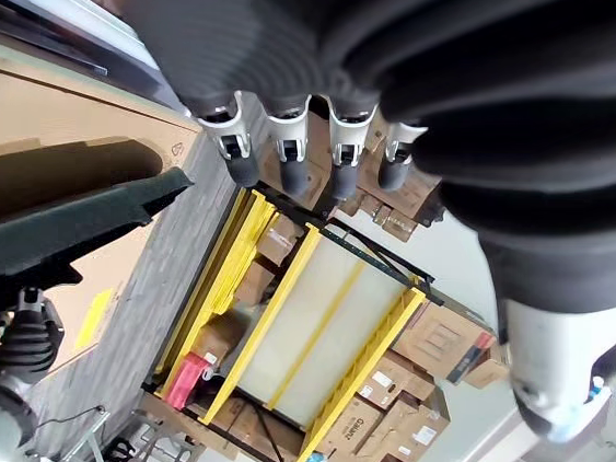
Can you tell how far the point at (396, 342) is from the camera (cm)? Format: JSON
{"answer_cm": 224.2}
How far back from the lens is the point at (564, 152) (cm)? Format: JSON
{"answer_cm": 4.9}
The point at (347, 441) is it farther from camera than the point at (380, 60)? Format: JSON
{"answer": true}
From where the camera is, is the point at (336, 182) the more distant one compared to the point at (442, 316)? Format: JSON
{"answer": false}
i need the depth for the point at (175, 11)
I need it in cm. Format: JSON
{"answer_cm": 6.9}
